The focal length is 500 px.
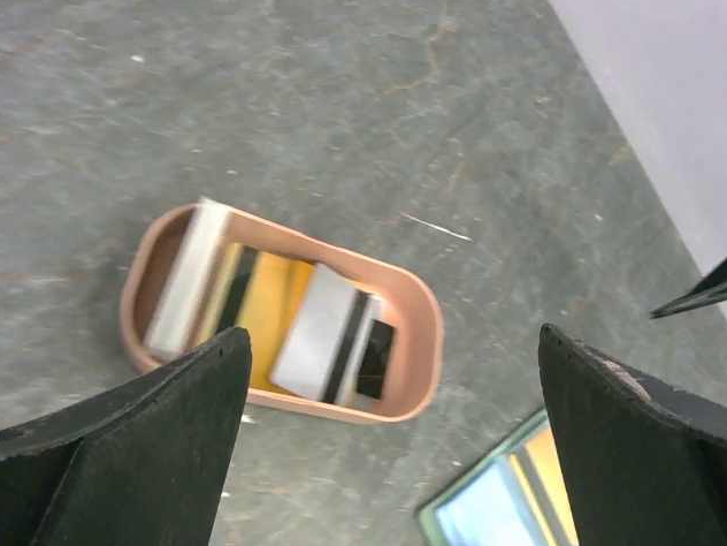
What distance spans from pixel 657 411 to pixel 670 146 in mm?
670

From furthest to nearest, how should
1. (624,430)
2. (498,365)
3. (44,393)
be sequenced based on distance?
(498,365) > (44,393) > (624,430)

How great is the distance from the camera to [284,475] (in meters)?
0.304

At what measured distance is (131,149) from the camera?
32.4cm

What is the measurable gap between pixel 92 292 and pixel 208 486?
0.211 meters

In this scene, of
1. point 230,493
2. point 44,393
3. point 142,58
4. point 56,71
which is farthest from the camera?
point 142,58

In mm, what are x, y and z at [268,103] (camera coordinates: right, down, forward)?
(-71, -129, 383)

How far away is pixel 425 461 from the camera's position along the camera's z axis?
0.349 m

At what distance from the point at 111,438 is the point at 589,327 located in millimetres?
474

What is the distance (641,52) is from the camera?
605 mm

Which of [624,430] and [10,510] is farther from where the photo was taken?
[624,430]

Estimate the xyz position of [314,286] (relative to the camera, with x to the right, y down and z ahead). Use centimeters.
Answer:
(-3.1, 0.8, 32.5)

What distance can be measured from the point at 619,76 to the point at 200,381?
703 millimetres

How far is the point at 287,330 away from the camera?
12.19 inches

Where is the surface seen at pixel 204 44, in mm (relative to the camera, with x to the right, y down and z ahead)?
(-116, -168, 373)

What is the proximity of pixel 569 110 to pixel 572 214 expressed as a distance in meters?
0.150

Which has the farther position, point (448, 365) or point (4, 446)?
point (448, 365)

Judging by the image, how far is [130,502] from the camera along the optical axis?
85 millimetres

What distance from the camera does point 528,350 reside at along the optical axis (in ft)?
1.402

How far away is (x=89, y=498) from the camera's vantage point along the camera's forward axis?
0.074 metres

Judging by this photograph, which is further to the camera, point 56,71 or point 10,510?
point 56,71

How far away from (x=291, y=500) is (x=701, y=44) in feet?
2.129

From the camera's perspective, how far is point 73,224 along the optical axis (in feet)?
0.967
